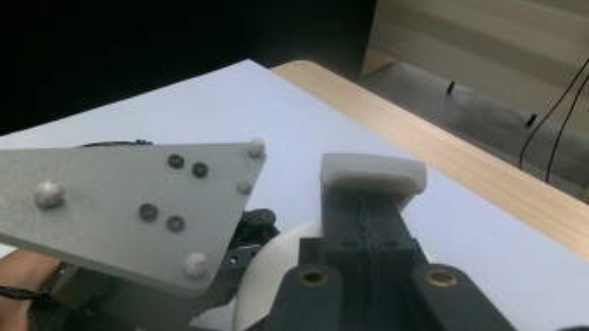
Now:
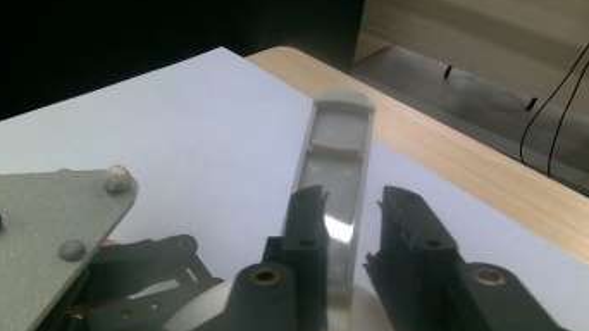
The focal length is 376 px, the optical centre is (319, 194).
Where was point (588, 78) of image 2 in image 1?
[584, 96]
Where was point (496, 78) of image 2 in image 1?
[497, 95]
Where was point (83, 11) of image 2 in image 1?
[118, 24]
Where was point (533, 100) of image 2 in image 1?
[532, 117]
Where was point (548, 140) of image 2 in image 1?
[546, 155]
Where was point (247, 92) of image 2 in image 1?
[274, 100]
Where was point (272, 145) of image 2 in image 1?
[299, 147]
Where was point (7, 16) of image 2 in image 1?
[53, 28]
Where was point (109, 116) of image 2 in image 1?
[153, 118]
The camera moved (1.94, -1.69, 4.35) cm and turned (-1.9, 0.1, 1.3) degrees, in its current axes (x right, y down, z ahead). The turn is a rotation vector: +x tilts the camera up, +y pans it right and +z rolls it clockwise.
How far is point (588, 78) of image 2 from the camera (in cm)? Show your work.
Match in image 1: (584, 96)
Lens distortion: small
With the camera's turn undone = (584, 96) rotated by (1.9, -0.1, -1.3) degrees = (583, 77)
Disparity in x = 583 - 588 = -5 px, too small to triangulate
Depth ≈ 109.8 cm
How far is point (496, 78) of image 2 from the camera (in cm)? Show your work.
Match in image 1: (497, 95)
Lens distortion: small
With the camera's turn undone = (497, 95) rotated by (1.9, -0.1, -1.3) degrees = (495, 78)
Disparity in x = 495 - 496 = -1 px, too small to triangulate
Depth ≈ 125.6 cm
